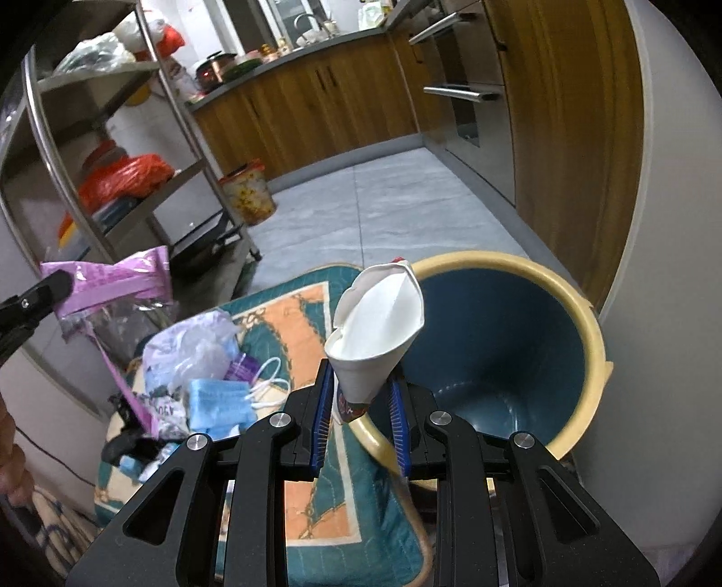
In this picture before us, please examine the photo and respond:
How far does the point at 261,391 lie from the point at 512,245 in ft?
2.31

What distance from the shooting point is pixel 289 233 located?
3.694ft

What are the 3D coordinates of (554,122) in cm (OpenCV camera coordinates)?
(31.8, -29.2, 30.6)

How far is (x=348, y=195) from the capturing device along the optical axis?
4.009ft

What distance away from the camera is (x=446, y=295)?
33.6 cm

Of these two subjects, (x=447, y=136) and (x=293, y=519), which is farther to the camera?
(x=447, y=136)

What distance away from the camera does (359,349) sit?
0.10 meters

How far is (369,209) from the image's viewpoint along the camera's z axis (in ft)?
3.45

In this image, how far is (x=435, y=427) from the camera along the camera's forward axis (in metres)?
0.07

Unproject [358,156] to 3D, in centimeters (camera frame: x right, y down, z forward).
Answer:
(-2.5, -83.5, 148.4)

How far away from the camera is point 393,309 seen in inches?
4.13

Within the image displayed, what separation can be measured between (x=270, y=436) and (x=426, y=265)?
28.4cm

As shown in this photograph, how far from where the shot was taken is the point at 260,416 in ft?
0.91

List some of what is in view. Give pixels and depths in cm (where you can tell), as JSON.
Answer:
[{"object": "white wall", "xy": [668, 271]}, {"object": "steel shelf rack", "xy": [181, 118], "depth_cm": 61.9}, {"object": "patterned tin", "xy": [248, 197], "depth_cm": 123.2}, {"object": "squashed white paper cup", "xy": [377, 330], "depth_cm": 10.3}]

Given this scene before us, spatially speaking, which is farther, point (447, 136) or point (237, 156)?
point (237, 156)

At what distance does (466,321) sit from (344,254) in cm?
58.8

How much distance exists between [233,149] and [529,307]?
172.5 centimetres

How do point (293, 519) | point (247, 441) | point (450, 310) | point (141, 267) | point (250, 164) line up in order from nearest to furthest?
point (247, 441)
point (141, 267)
point (293, 519)
point (450, 310)
point (250, 164)
